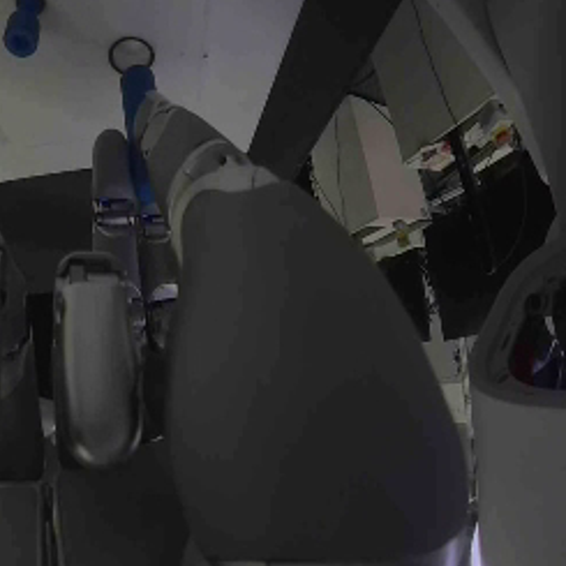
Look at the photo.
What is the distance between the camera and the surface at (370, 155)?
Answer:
141.0 centimeters
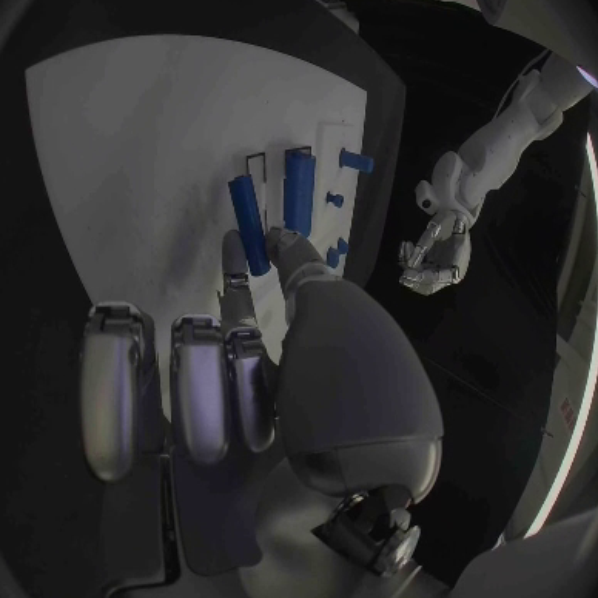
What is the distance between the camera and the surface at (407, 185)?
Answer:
75.1 centimeters
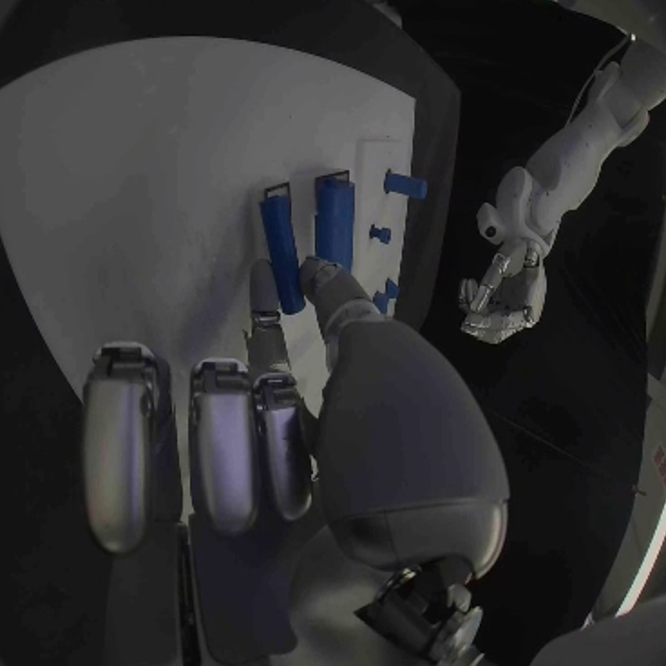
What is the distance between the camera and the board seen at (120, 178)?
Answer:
6.3 centimeters
